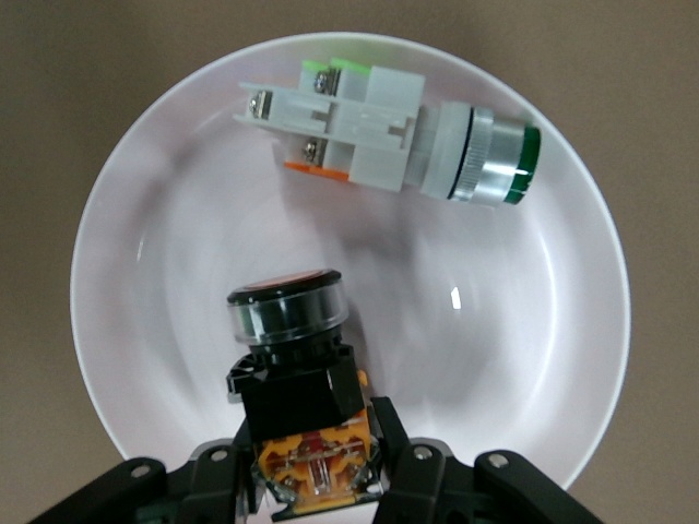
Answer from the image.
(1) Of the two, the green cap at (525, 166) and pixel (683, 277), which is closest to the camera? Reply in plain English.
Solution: The green cap at (525, 166) and pixel (683, 277) differ in depth, and the closer of them is the green cap at (525, 166).
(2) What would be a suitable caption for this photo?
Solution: Gripper and push-button switches over a plate
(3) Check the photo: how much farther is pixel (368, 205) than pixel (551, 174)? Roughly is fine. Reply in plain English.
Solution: Seen from the camera, pixel (368, 205) lies further off than pixel (551, 174) by about 2 cm.
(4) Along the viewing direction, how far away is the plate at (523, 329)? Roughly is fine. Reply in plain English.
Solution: The camera is separated from the plate at (523, 329) by 15 cm.
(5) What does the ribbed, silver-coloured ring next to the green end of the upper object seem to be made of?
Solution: It seems to be made of metal.
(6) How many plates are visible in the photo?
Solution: One
